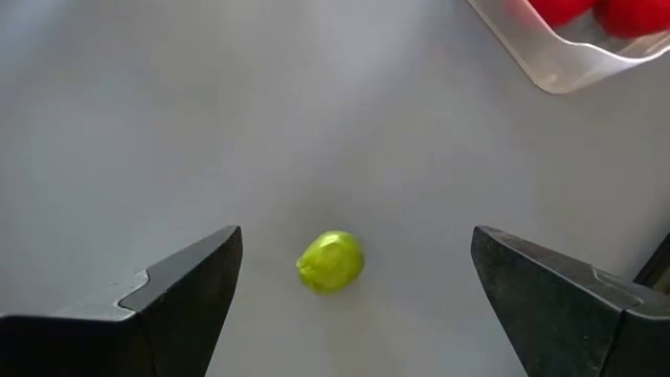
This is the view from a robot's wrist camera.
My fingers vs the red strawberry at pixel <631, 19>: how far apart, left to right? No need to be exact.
8 in right
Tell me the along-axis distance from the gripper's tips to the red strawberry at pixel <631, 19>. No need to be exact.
7 in
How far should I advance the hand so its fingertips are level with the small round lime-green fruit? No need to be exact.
5 in
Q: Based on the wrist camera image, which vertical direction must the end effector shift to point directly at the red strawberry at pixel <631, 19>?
Up
